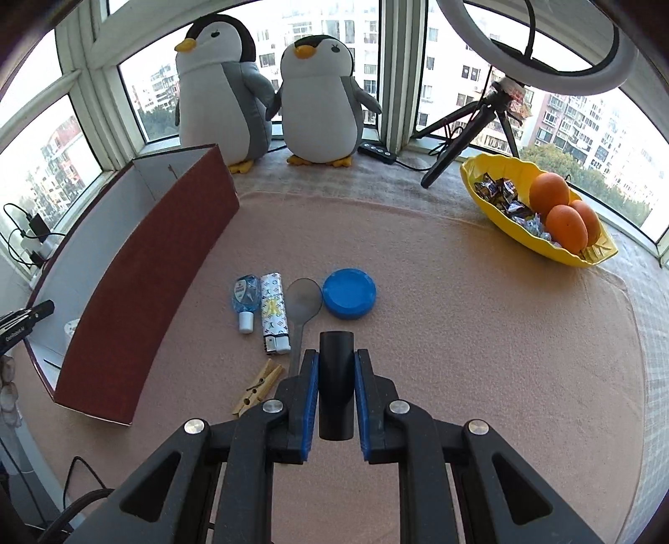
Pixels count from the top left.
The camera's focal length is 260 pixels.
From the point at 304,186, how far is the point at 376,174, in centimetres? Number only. 10.9
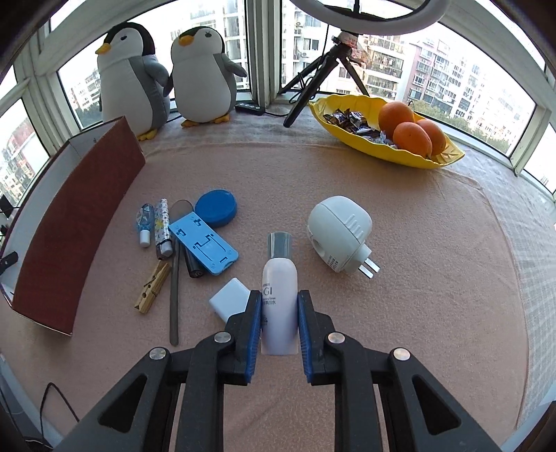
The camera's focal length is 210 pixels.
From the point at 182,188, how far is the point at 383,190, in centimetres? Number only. 28.1
